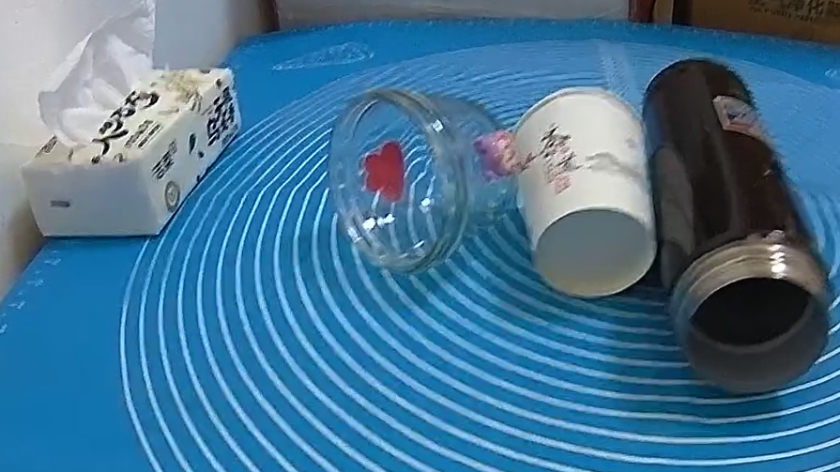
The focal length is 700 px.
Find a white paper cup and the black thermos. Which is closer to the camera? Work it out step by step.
White paper cup: pixel (588, 195), depth ≈ 26.8 cm
Black thermos: pixel (733, 223), depth ≈ 23.3 cm
Comparison: 23.3 < 26.8
Closer to the camera: black thermos
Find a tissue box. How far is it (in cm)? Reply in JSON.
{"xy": [132, 158], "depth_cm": 33.0}
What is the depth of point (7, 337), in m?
0.303
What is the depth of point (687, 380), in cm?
25.7
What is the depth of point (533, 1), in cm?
60.0
